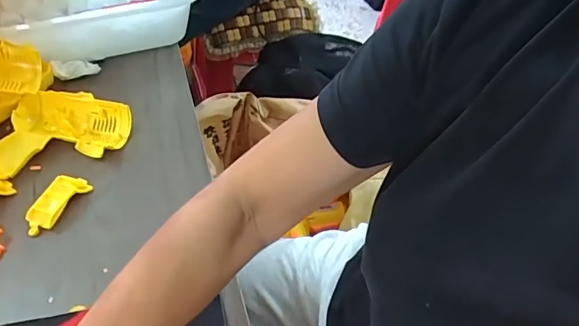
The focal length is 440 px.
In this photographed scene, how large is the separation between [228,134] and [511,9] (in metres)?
0.736

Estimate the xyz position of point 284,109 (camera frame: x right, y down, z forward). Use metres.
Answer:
(-0.010, -0.109, 0.912)

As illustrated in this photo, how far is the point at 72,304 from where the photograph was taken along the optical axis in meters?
0.410

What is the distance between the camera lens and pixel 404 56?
25.8 cm

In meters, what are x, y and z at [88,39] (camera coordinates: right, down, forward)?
(-0.265, -0.163, 0.586)

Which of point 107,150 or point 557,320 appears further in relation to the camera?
point 107,150

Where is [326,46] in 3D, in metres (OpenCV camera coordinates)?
(0.090, -0.283, 1.079)

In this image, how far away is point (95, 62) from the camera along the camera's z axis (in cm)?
62.3

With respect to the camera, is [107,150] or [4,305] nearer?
[4,305]

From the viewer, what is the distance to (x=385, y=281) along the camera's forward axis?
303 millimetres

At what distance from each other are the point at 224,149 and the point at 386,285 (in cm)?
69.2

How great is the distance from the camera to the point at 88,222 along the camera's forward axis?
18.19 inches

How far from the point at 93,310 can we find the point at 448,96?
0.256 m

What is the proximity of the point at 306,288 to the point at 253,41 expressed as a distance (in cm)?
78.1

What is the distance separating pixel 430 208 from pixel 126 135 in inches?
15.84

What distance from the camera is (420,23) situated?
0.253 metres

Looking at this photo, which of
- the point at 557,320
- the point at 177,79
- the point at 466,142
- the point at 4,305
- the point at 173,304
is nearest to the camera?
the point at 557,320

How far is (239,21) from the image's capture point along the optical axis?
3.784 feet

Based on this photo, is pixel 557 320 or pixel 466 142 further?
pixel 466 142

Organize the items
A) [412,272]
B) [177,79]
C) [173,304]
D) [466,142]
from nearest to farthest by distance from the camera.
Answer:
[466,142] < [412,272] < [173,304] < [177,79]

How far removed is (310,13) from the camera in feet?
4.036

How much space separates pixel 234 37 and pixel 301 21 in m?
0.188

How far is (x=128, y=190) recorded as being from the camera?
505 millimetres
